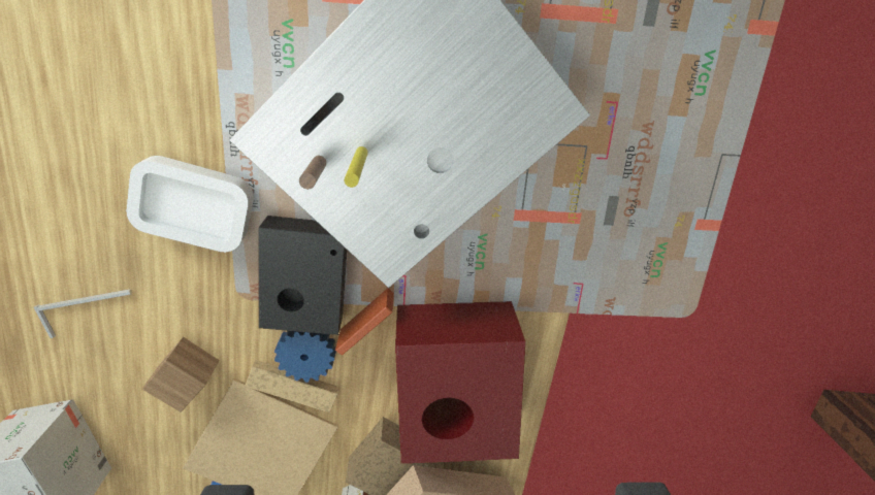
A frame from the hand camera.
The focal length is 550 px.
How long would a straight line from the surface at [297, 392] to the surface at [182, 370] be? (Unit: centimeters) about 9.7cm
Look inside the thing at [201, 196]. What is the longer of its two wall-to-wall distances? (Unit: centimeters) about 6.7cm
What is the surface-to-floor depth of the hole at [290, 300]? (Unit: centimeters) about 1.7cm
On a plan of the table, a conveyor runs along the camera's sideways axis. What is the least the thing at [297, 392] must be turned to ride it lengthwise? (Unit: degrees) about 24 deg
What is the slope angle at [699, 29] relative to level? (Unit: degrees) about 0 deg
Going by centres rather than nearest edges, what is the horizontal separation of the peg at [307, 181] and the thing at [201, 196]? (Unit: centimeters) about 11.6cm
